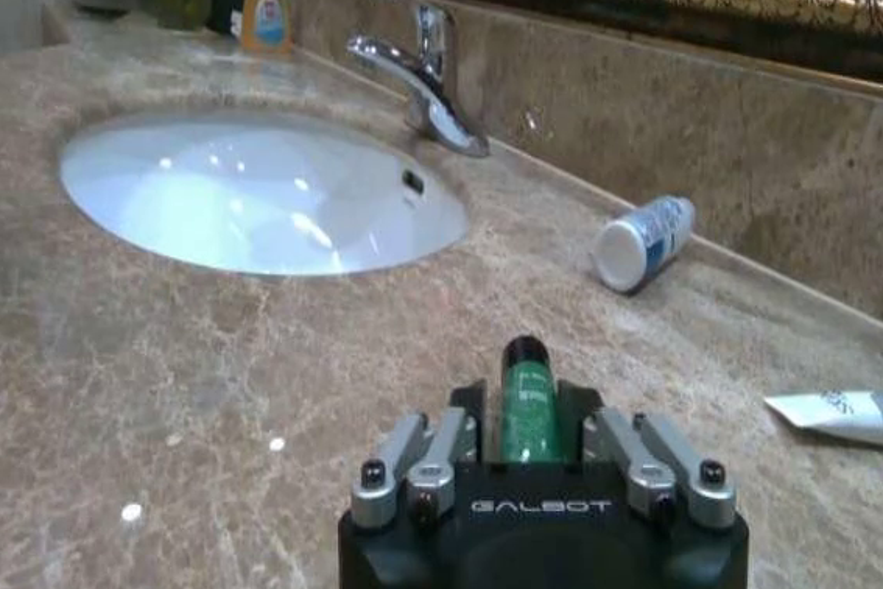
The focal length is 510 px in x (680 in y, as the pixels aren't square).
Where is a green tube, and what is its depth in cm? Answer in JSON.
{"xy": [530, 432], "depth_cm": 19.2}
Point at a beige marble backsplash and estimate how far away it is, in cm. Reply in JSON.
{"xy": [852, 190], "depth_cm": 39.1}
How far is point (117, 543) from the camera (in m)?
0.16
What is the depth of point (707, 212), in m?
0.47
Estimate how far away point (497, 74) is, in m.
0.65
